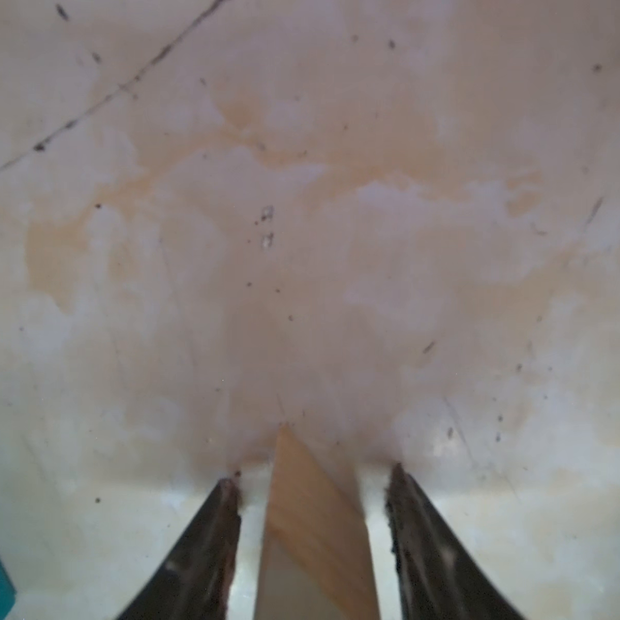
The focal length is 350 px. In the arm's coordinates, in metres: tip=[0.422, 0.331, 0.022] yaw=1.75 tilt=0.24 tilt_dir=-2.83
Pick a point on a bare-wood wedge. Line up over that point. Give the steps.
Bare-wood wedge: at (313, 536)
Going straight down, the gripper lands at: (315, 496)
Error right in the image ≈ 0.000 m
Error up in the image ≈ 0.000 m
Image right, in the arm's axes = (cos(yaw), sin(yaw)) = (cos(1.75), sin(1.75)) = (-0.178, 0.984)
Image up, in the arm's axes = (-sin(yaw), cos(yaw)) = (-0.984, -0.178)
Move = error right × image right + error up × image up = 0.000 × (-0.178, 0.984) + 0.000 × (-0.984, -0.178) = (0.000, 0.000) m
New position = tip + move = (0.422, 0.331) + (0.000, 0.000) = (0.422, 0.331) m
Distance to move = √(0.000² + 0.000²) = 0.000 m
Lined up to begin with (within 0.02 m)? 0.000 < 0.02, so yes
